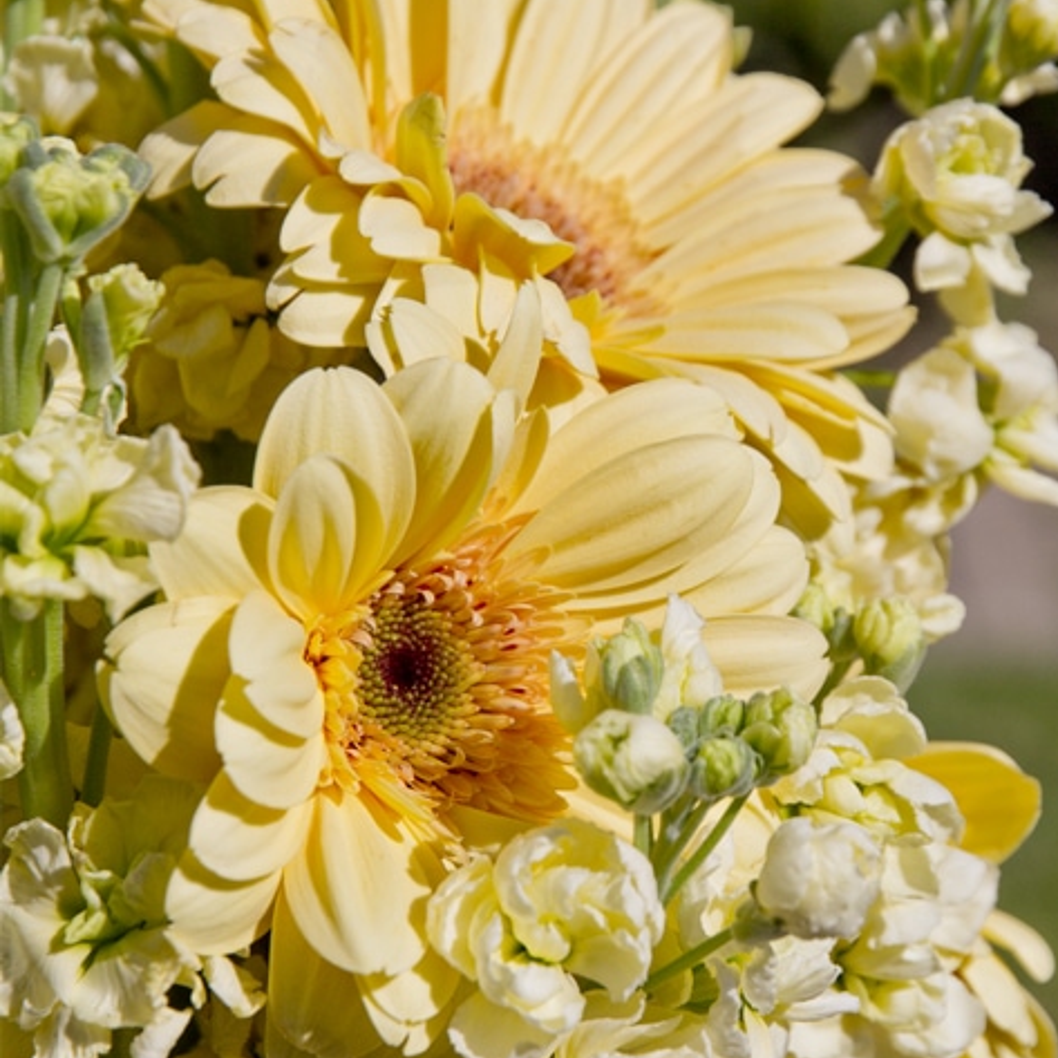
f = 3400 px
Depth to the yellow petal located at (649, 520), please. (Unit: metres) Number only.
0.412

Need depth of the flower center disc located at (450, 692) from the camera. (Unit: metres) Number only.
0.428

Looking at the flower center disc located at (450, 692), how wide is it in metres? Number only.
0.031

